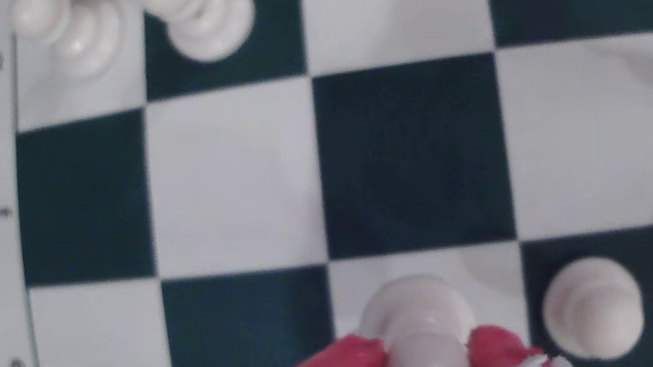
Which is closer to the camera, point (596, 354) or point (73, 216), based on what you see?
point (596, 354)

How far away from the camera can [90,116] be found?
0.556 feet

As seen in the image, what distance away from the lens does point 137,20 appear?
0.168m

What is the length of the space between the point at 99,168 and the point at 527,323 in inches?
3.82

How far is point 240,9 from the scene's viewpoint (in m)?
0.158

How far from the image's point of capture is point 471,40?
0.151 meters

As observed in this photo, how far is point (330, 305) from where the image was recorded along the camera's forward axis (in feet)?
0.506

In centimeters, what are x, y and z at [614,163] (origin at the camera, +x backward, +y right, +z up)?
(-14.4, 5.5, 0.4)

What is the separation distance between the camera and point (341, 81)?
15.7cm

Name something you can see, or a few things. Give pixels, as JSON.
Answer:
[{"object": "white pawn", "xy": [424, 362]}]

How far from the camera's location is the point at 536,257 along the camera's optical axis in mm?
146

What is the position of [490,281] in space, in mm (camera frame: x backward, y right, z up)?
(-147, 31, -19)

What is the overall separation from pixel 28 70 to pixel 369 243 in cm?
9.3

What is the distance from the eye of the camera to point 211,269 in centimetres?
16.0

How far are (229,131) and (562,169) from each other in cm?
6.8
